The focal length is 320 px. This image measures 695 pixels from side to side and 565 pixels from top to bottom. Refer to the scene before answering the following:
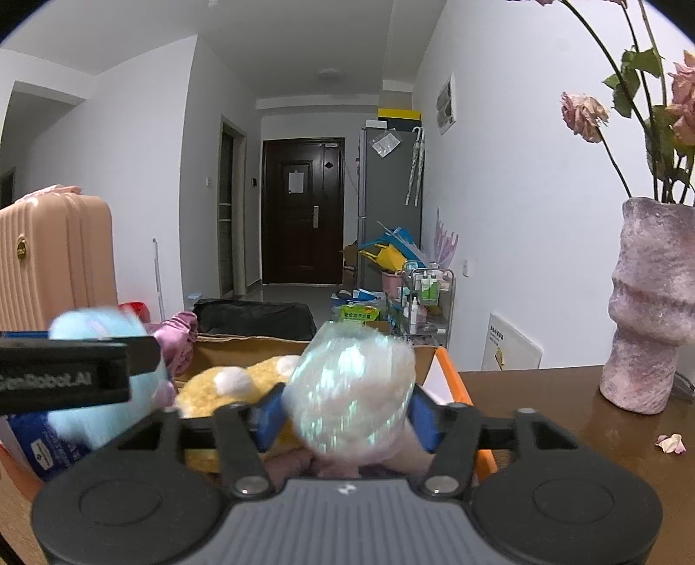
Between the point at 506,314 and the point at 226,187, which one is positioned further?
the point at 226,187

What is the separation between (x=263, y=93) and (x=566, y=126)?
160.40 inches

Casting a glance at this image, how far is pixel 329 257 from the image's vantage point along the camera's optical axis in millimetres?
4596

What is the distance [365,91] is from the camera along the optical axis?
3.467 metres

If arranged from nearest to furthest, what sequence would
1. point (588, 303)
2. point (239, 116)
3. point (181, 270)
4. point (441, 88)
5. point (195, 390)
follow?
point (195, 390)
point (588, 303)
point (441, 88)
point (181, 270)
point (239, 116)

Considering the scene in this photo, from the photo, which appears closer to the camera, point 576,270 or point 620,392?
point 620,392

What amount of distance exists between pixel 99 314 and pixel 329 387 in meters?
0.124

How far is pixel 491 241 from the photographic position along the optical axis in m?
1.262

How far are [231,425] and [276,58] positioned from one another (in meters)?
3.705

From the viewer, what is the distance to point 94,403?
8.6 cm

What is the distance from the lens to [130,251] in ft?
7.568

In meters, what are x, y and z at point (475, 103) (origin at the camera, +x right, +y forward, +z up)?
(0.626, 1.252, 1.033)

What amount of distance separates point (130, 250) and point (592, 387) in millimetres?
3030

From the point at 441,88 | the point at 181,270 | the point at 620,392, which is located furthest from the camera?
the point at 181,270

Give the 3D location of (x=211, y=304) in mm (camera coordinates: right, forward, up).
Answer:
(-503, 1119, 36)

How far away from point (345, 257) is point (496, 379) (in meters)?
4.169

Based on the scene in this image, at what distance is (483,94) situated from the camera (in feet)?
3.774

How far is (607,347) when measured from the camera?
0.558 meters

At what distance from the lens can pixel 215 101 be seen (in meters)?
2.476

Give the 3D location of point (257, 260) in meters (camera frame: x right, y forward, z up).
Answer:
(-1.293, 4.463, 0.765)

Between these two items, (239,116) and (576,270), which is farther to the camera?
(239,116)

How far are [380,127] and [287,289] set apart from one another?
255.2 cm

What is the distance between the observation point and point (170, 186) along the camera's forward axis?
2172 millimetres
